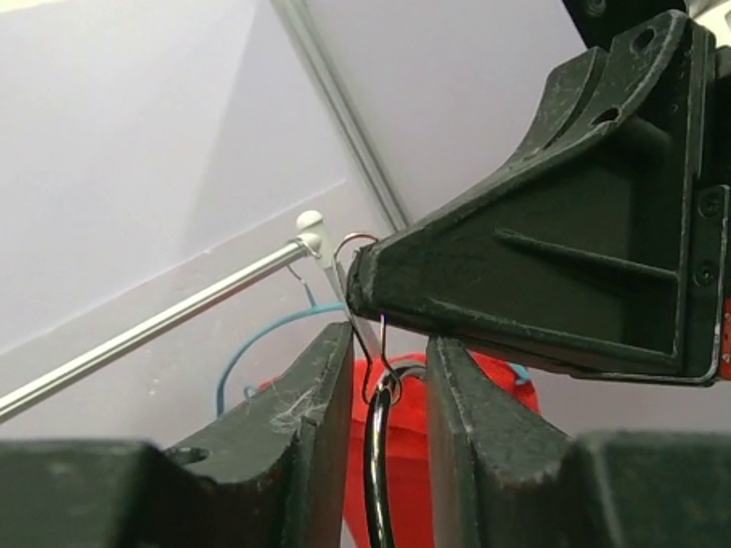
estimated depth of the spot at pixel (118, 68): 80.9cm
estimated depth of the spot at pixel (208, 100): 87.3cm
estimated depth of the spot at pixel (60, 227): 74.9cm
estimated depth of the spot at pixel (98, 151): 78.4cm
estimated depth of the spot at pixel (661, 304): 15.3cm
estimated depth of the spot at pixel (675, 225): 15.6cm
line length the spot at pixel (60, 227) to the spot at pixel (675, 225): 73.7cm
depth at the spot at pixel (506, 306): 14.4cm
